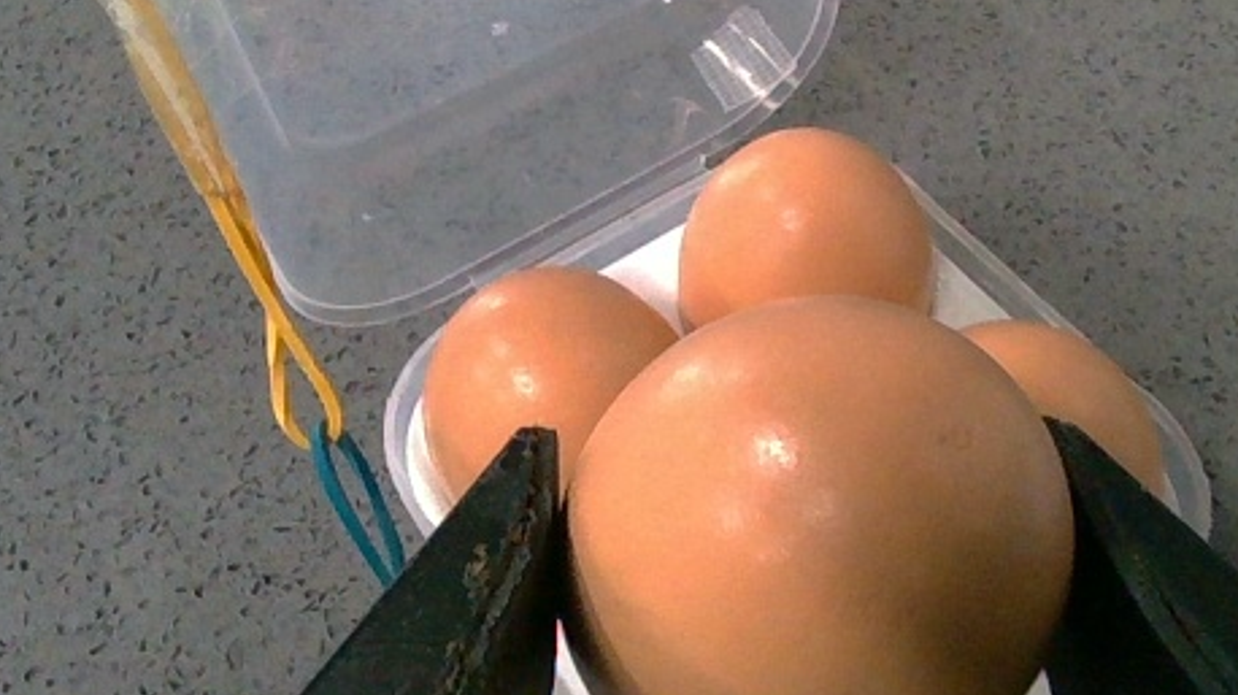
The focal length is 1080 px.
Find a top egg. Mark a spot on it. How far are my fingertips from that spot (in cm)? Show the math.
Where the fingertips would meet: pixel (770, 463), depth ≈ 10.0 cm
Top egg: pixel (806, 214), depth ≈ 16.4 cm
Forward = object depth - fingertip depth = 16.4 - 10.0 = 6.4 cm
Right of the fingertips ≈ 1.0 cm
Down from the fingertips ≈ -2.3 cm
Distance = sqrt(forward^2 + right^2 + down^2) = sqrt(6.4^2 + 1.0^2 + (-2.3)^2) = 6.9 cm
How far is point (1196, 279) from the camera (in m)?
0.227
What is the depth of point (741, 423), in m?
0.080
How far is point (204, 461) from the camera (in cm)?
20.5
